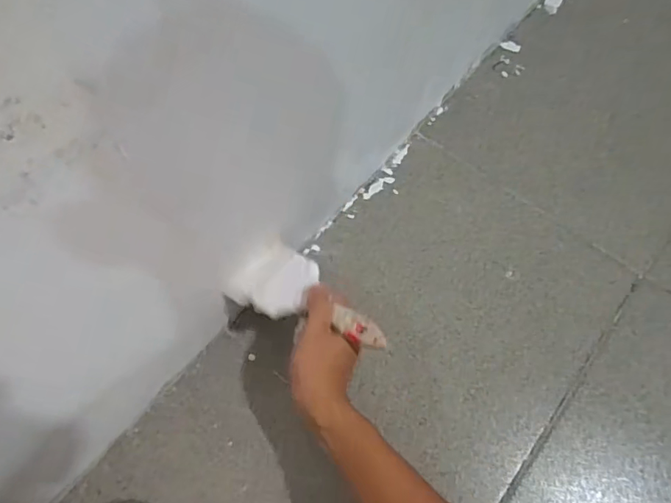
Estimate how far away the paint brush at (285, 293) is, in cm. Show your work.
Edge pixels: (227, 279), (387, 345)
True span parallel to the image plane ≈ 17.8 cm
Span in pixels = √((387 − 227)² + (345 − 279)²) = 173 px
Focal length ≈ 510 px
Depth = focal length × true span ÷ span in pixels = 510 × 17.8 ÷ 173 = 52.5 cm
